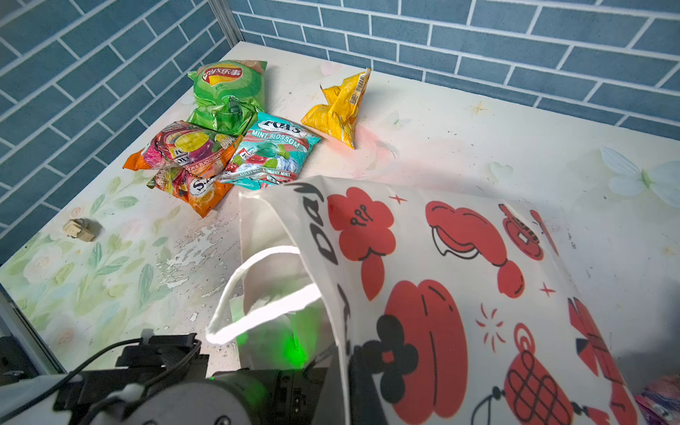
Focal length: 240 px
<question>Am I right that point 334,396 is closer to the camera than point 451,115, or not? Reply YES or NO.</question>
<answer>YES</answer>
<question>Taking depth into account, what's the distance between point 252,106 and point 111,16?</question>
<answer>33.1 centimetres</answer>
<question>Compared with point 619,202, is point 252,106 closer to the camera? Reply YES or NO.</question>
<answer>NO</answer>
